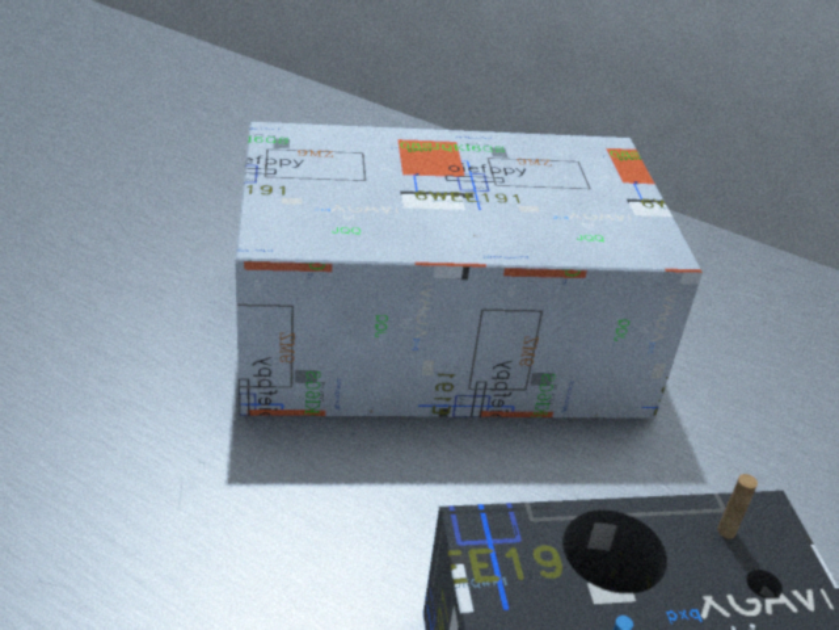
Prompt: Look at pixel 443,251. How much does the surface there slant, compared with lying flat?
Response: 0 deg

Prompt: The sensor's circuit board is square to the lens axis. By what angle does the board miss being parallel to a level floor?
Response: 53 deg

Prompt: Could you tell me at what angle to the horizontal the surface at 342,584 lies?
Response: 0 deg

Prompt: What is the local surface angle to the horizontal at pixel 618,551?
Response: 90 deg

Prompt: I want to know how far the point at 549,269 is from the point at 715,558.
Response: 0.13 m

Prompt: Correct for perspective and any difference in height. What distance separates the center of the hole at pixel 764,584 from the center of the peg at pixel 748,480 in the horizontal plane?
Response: 0.02 m

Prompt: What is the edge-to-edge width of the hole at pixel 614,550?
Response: 0.03 m

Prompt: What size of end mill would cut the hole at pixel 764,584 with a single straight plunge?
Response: 0.01 m

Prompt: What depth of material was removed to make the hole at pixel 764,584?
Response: 0.01 m

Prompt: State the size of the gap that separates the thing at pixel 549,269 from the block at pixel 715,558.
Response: 0.10 m

